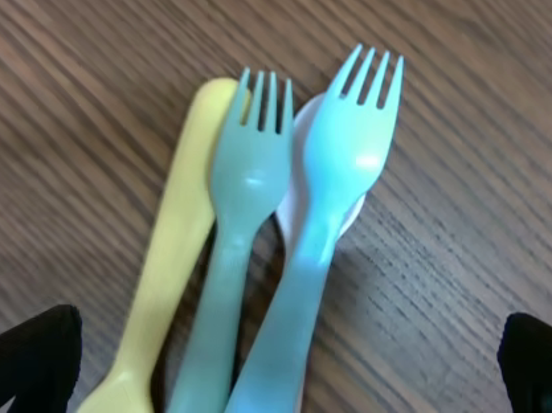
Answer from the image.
Give the along-axis distance from the fingertip plane to the pale utensil at (x=350, y=137). I need it in cm. 5.6 centimeters
Give the along-axis distance from the fingertip plane to the spoon at (x=290, y=209). I need it in cm. 5.4 centimeters
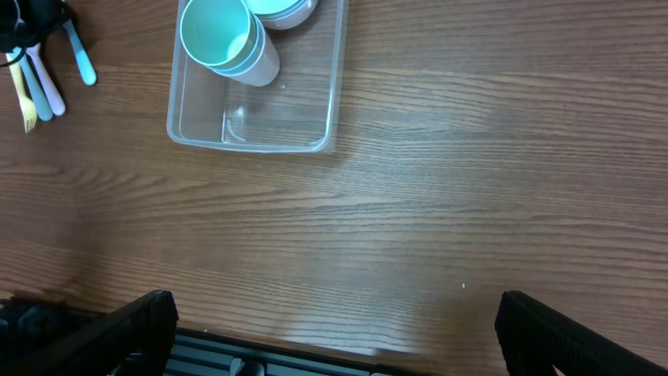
Give the along-axis distance from the fingertip plane to the container at (x=233, y=116). I need it in cm. 38.9 centimeters
Give the along-axis distance from the fingertip plane to the green cup at (x=219, y=30). I need it in cm. 33.8 centimeters
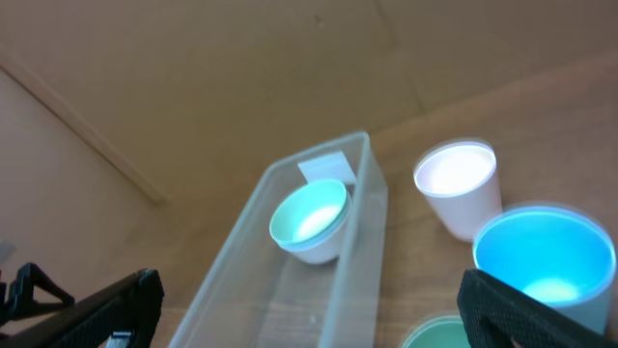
Give the along-axis distance from the fingertip plane to the cup at (x=456, y=173). I need it in cm. 23.9 centimeters
Give the along-axis distance from the fingertip plane to the container at (x=273, y=301). I need it in cm. 24.3 centimeters
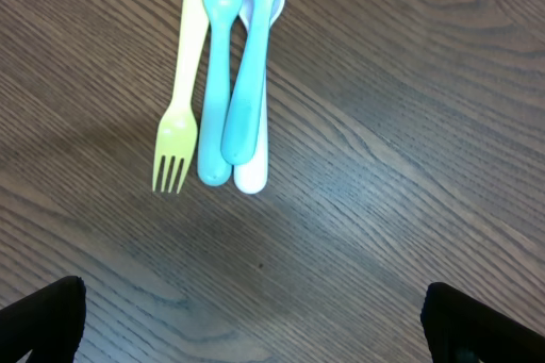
Give the along-axis distance from the fingertip plane to the yellow fork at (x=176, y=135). I need it in cm. 14.0 centimeters
Give the along-axis distance from the fingertip plane to the spoon at (x=249, y=171). I need it in cm. 13.0 centimeters
